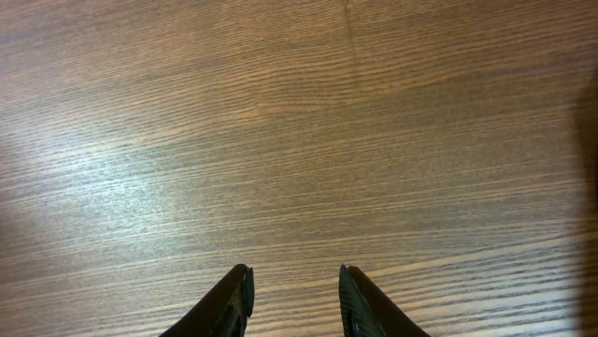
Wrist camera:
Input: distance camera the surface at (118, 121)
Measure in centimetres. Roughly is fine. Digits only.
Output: 23
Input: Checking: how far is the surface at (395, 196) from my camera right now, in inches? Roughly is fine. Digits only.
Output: 8
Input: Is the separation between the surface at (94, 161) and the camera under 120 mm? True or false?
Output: False.
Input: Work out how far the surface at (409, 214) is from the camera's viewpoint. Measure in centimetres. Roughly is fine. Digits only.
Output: 21
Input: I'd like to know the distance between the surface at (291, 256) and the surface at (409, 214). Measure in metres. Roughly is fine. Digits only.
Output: 0.09
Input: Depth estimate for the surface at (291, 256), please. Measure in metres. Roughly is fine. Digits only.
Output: 0.22
